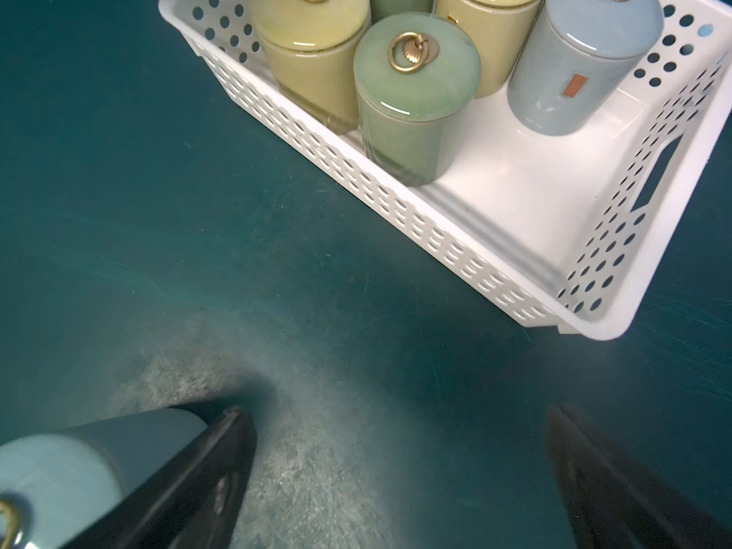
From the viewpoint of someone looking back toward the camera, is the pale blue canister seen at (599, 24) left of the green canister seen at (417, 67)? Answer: yes
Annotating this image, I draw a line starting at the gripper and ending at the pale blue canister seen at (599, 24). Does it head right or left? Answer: right
